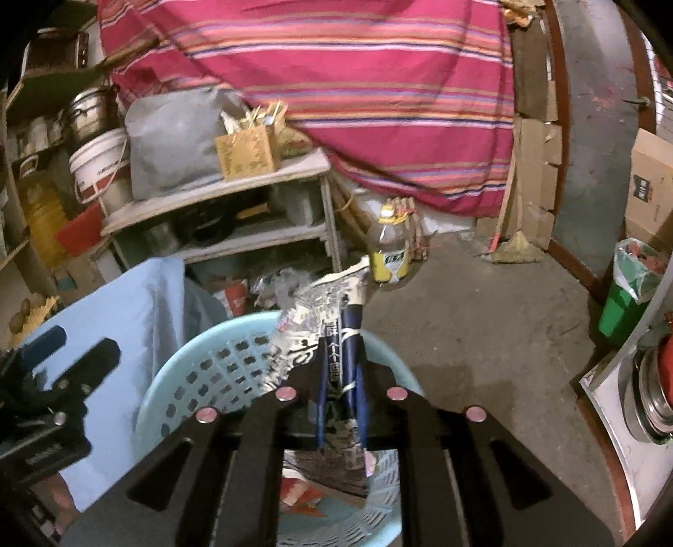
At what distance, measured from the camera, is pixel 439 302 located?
0.955 meters

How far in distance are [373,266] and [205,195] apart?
66.4 centimetres

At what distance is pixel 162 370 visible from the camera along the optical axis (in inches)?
7.90

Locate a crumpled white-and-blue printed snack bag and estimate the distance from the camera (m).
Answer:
[307,320], 0.150 m

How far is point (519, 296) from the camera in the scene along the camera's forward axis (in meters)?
0.913

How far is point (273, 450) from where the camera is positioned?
5.3cm

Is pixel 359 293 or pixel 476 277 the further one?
pixel 476 277

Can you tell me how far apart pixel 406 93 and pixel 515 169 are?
689mm

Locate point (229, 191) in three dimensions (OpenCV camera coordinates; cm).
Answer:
(-27.9, -21.9, 60.1)

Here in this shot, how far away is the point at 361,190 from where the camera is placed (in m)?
1.094

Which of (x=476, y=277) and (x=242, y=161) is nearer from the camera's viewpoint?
(x=242, y=161)

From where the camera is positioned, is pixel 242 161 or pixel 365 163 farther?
pixel 365 163

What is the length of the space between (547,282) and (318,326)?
4.227 feet

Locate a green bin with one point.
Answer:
(627, 295)

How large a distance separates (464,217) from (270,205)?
3.470 feet

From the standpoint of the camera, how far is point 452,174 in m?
1.030

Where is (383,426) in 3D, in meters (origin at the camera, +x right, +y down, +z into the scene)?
(0.014, 0.045, 0.067)

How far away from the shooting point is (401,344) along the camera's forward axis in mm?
828

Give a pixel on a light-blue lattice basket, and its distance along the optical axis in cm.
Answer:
[210, 366], 24.7 cm

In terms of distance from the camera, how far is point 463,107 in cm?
84.4
